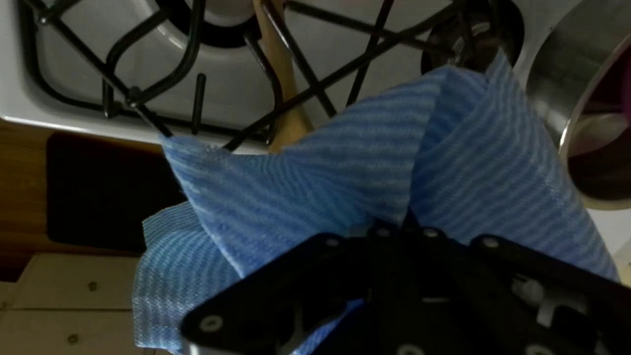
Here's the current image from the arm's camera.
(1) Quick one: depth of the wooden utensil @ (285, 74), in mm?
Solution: Close to 275 mm.
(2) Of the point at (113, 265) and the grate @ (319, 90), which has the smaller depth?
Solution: It looks like the grate @ (319, 90) is nearer.
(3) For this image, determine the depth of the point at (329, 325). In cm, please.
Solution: 11.7 cm, roughly.
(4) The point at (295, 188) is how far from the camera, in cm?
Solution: 14.0 cm from the camera.
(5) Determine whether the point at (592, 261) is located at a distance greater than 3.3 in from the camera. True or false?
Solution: true
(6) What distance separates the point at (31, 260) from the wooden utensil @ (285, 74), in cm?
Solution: About 178.3 cm apart.
